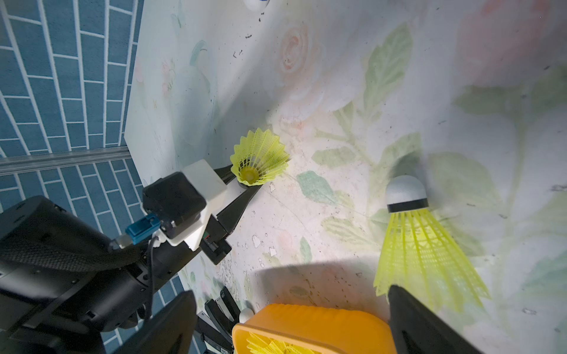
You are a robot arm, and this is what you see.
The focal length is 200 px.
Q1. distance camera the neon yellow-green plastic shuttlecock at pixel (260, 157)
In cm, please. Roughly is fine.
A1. 22

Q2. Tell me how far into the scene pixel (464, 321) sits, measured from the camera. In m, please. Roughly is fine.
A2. 0.15

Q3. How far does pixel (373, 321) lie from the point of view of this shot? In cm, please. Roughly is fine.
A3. 19

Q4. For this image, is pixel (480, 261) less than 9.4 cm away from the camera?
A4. no

